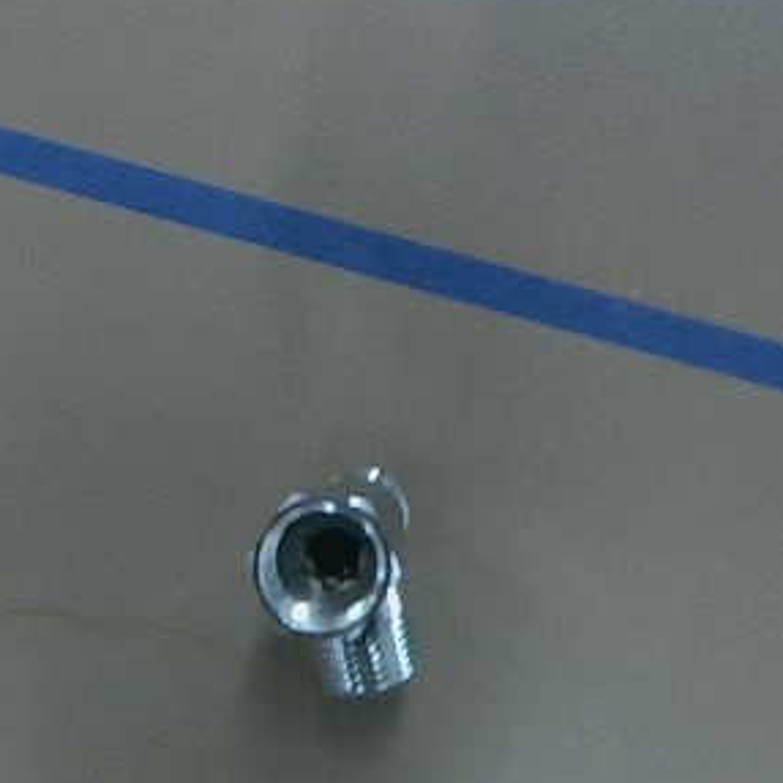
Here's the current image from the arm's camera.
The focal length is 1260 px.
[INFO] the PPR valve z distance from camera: 23cm
